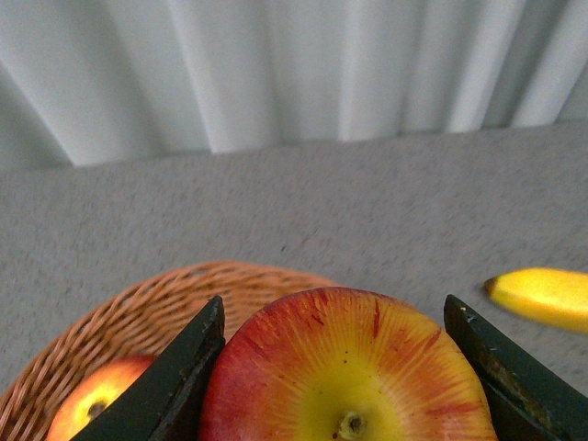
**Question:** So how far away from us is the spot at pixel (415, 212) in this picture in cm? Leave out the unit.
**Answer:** 32.0

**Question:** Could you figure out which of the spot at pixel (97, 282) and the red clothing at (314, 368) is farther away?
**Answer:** not found

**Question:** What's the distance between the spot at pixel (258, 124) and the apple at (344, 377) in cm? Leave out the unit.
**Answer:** 34.1

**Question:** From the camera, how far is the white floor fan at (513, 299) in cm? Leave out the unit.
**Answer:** not in frame

